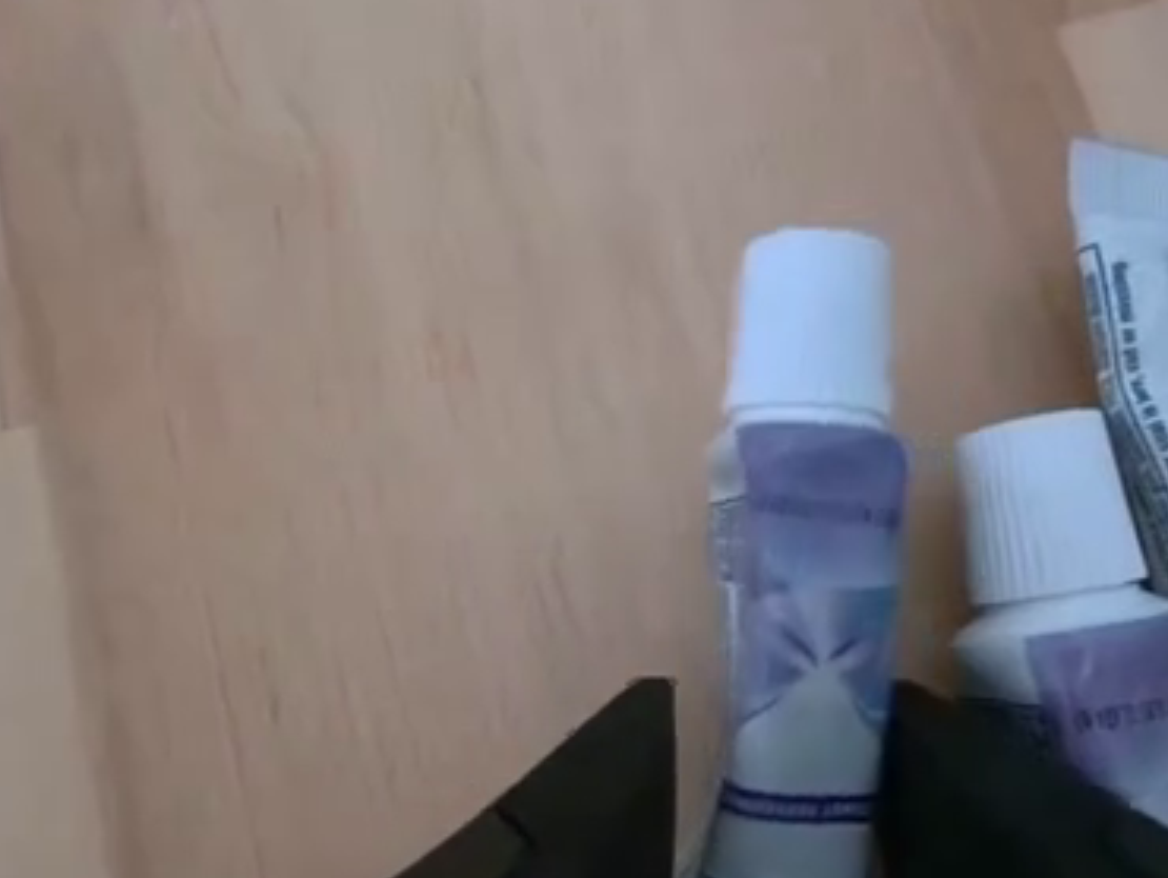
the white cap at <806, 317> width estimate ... 15 millimetres
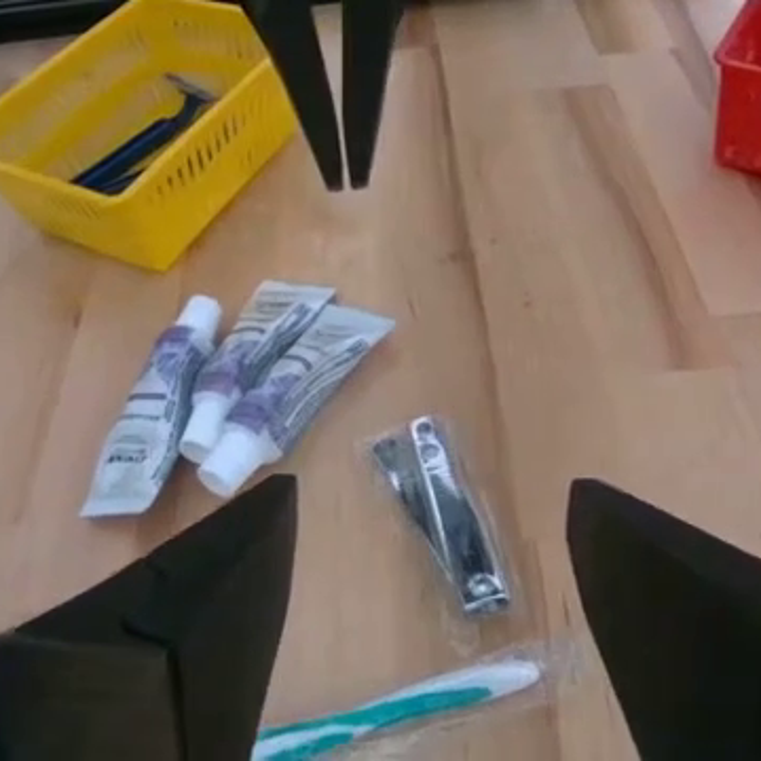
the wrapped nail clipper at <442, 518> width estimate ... 21 millimetres
